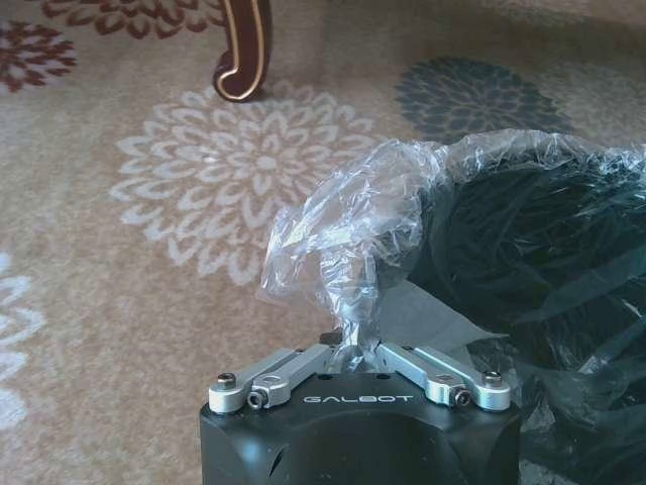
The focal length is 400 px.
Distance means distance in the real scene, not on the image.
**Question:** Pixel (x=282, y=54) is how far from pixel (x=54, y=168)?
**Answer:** approx 483 mm

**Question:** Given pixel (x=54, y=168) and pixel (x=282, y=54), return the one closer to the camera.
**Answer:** Looks like pixel (x=54, y=168).

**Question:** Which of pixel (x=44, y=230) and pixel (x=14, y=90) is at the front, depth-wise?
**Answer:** It looks like pixel (x=44, y=230) is nearer.

